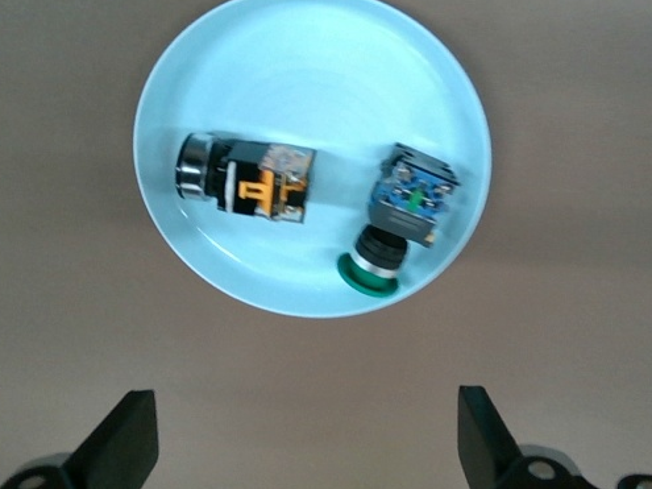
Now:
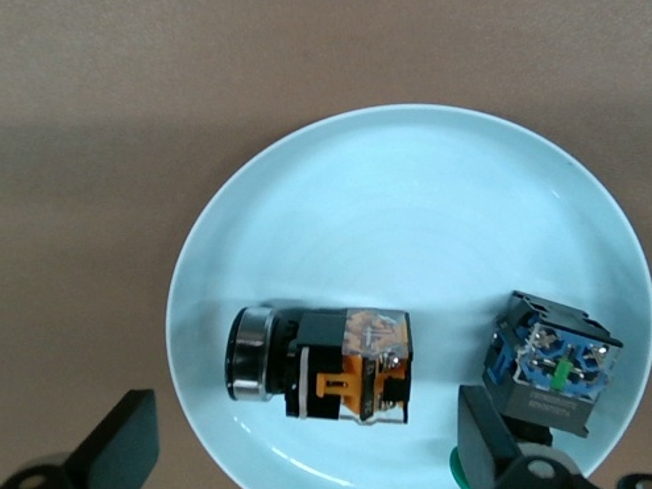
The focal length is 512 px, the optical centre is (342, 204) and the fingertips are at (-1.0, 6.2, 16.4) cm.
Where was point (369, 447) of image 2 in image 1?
[281, 248]
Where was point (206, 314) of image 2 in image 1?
[164, 136]
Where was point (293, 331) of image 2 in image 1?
[226, 152]
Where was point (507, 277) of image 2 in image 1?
[393, 132]
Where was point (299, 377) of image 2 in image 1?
[226, 182]
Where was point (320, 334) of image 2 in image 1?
[245, 155]
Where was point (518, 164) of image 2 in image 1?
[406, 45]
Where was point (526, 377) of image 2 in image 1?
[389, 200]
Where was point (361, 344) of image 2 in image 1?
[274, 164]
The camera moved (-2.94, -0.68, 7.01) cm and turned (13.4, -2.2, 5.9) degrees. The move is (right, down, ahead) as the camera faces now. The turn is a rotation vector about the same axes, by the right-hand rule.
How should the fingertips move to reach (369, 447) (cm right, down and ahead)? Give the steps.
Match in image 1: (281, 248)
Lens distortion: small
Without the rotation = (281, 248) rotated by (-13.4, 2.2, -5.9) degrees = (310, 378)
Disparity in y = 378 - 447 = -69 px
Pixels from centre = 378 - 204 = 174 px
Depth = (focal length × move down - pixels from centre × move ahead) / disparity = (512 × (-0.68) - 174 × 7.01) / (-69) = (-348.16 - 1219.74) / (-69) = -1567.9 / (-69) = 22.7 cm
Right of the camera = (x - centre x) × depth / focal length = (369 - 342) × 22.7 / 512 = 1.2 cm
Down from the camera = (y - centre y) × depth / focal length = (447 - 204) × 22.7 / 512 = 10.8 cm
Offset = (right, down, depth) - fingertips = (1.2, 10.8, 22.7) - (-1.0, 6.2, 16.4) = (2.2, 4.6, 6.3) cm
Between the fingers? no
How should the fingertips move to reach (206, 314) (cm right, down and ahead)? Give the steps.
Match in image 1: (164, 136)
Lens distortion: small
Without the rotation = (164, 136) rotated by (-13.4, 2.2, -5.9) degrees = (186, 274)
Disparity in y = 274 - 314 = -40 px
Pixels from centre = 274 - 204 = 70 px
Depth = (focal length × move down - pixels from centre × move ahead) / disparity = (512 × (-0.68) - 70 × 7.01) / (-40) = (-348.16 - 490.7) / (-40) = -838.86 / (-40) = 21.0 cm
Right of the camera = (x - centre x) × depth / focal length = (206 - 342) × 21.0 / 512 = -5.6 cm
Down from the camera = (y - centre y) × depth / focal length = (314 - 204) × 21.0 / 512 = 4.5 cm
Offset = (right, down, depth) - fingertips = (-5.6, 4.5, 21.0) - (-1.0, 6.2, 16.4) = (-4.6, -1.7, 4.6) cm
Between the fingers? no
